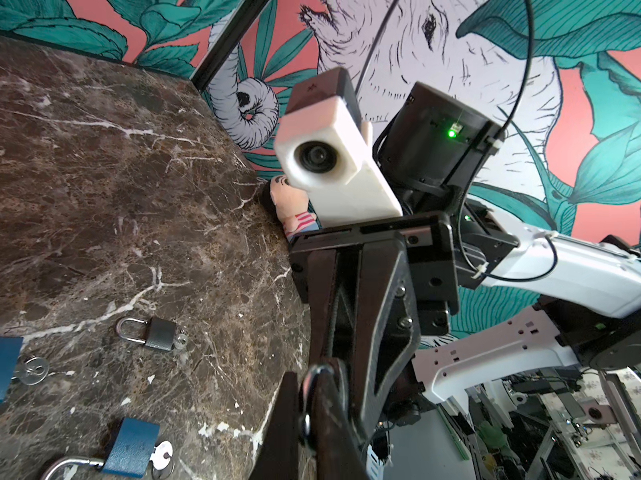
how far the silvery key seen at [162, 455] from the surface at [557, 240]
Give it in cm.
42.9 centimeters
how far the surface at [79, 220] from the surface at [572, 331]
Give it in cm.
60.0 centimeters
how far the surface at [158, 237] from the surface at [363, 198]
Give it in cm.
33.2 centimeters
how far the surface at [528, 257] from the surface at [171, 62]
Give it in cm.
76.7 centimeters
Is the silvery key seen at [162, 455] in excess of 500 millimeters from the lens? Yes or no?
No
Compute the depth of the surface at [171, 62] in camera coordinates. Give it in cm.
61.0 centimeters
